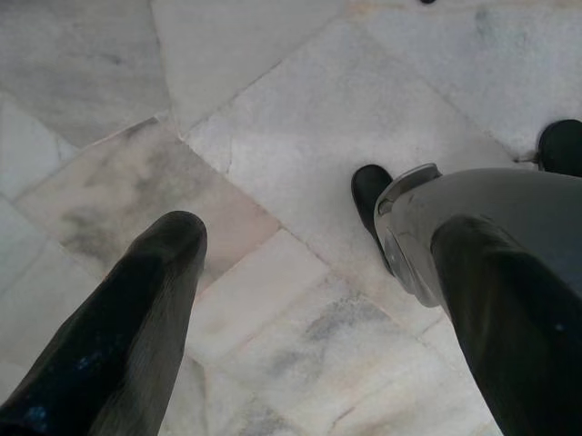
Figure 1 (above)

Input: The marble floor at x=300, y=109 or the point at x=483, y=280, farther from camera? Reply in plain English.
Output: As for the marble floor at x=300, y=109 and the point at x=483, y=280, the farther away is the marble floor at x=300, y=109.
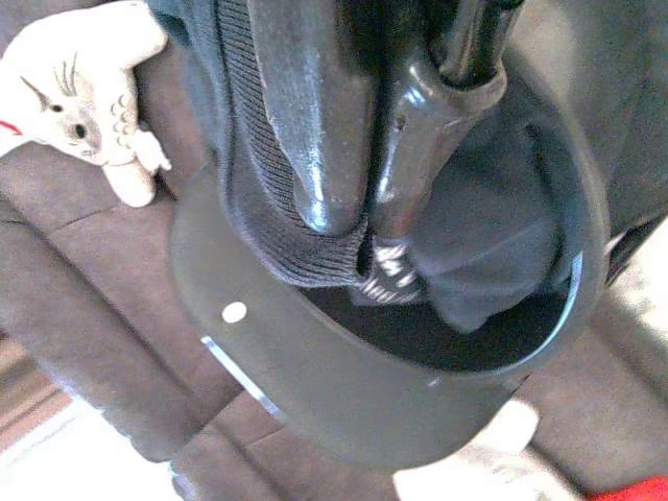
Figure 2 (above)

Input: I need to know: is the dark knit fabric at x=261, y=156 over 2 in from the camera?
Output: yes
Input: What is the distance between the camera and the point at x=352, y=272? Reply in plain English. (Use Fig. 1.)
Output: The distance from the camera to the point at x=352, y=272 is 23.9 in.
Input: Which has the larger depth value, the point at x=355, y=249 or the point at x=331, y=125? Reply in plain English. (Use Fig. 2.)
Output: Looking at the point at x=355, y=249 and the point at x=331, y=125, the one further back is the point at x=355, y=249.
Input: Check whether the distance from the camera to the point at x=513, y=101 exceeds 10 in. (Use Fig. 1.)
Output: yes
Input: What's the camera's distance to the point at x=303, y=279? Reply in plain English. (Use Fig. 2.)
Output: In camera coordinates, the point at x=303, y=279 has a depth of 3.9 in.
